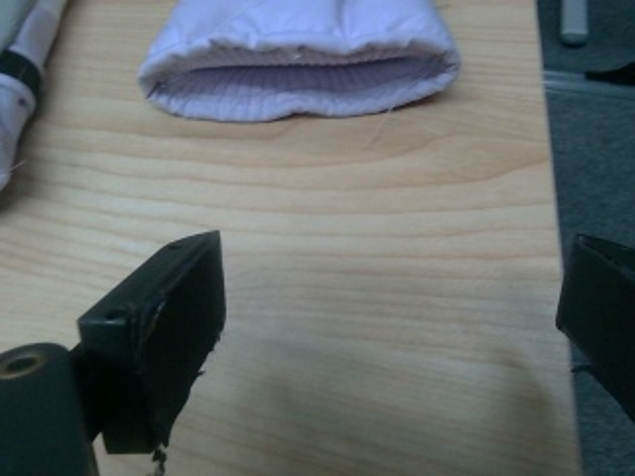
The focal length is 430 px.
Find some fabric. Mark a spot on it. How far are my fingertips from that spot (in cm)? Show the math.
Where the fingertips would meet: at (382, 270), depth ~ 11.2 cm
Fabric: at (256, 60), depth ~ 14.6 cm
Forward = object depth - fingertip depth = 14.6 - 11.2 = 3.4 cm
Right of the fingertips ~ -4.0 cm
Down from the fingertips ~ -6.9 cm
Straight-line distance = sqrt(forward**2 + right**2 + down**2) = sqrt(3.4**2 + (-4.0)**2 + (-6.9)**2) = 8.7 cm
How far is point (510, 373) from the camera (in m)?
0.109
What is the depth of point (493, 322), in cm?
11.7
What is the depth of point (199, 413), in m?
0.108
